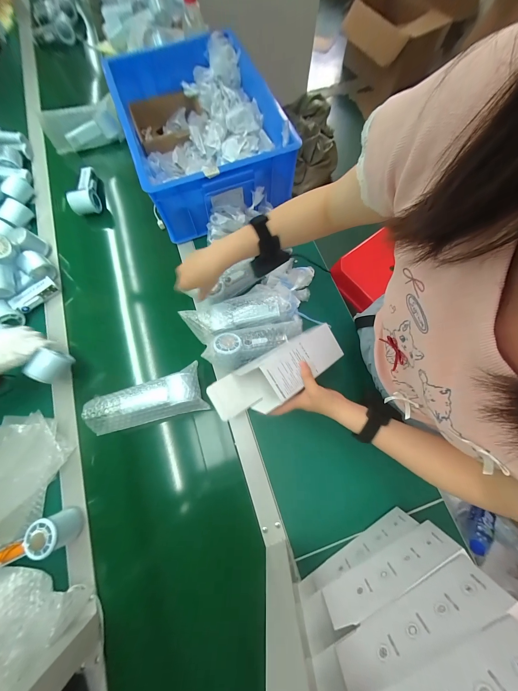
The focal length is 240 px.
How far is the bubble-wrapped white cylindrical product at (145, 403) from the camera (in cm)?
47.1
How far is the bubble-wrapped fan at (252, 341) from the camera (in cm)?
49.5
